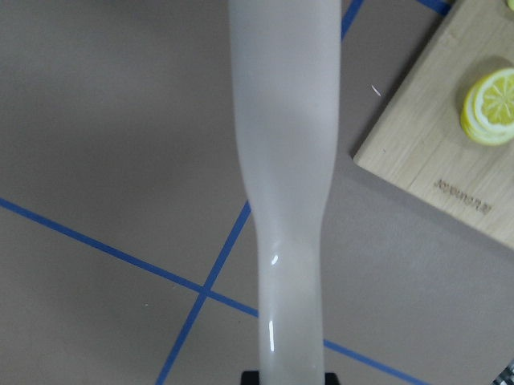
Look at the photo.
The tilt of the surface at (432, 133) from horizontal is 6 degrees.
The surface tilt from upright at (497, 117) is 85 degrees.
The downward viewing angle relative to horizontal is 71 degrees.
